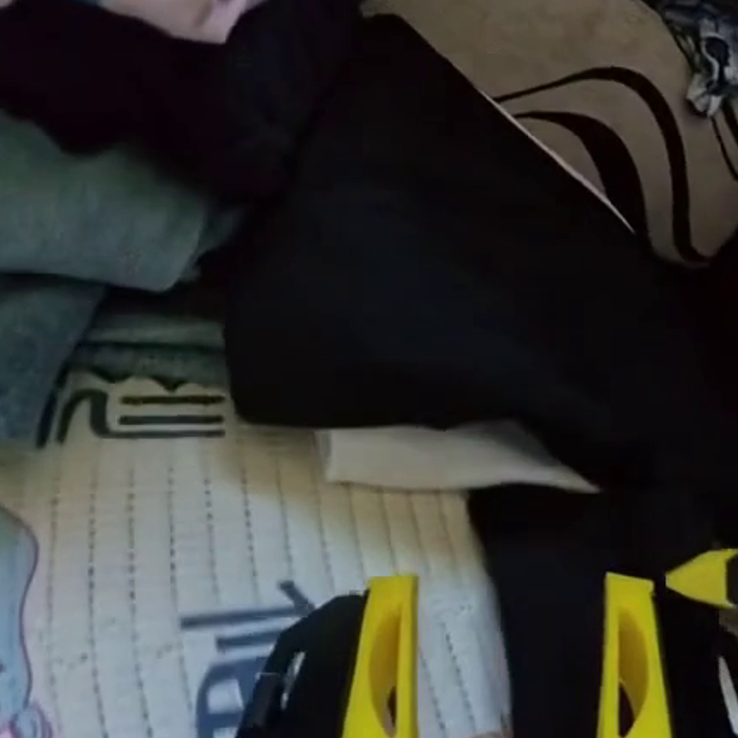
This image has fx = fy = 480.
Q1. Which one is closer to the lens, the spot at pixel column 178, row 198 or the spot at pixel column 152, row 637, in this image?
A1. the spot at pixel column 152, row 637

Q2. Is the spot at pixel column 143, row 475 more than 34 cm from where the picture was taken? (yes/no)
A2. no

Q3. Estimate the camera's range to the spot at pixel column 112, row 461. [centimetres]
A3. 16.4 cm

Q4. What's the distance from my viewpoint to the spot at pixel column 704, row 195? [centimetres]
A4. 39.2 cm

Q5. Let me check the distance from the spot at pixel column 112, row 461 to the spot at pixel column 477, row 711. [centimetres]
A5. 15.7 cm

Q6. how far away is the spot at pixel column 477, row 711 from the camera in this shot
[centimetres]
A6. 13.4 cm

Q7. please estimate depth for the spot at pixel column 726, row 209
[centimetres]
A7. 40.6 cm

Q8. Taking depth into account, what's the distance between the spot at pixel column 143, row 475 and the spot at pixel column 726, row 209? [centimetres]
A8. 52.6 cm

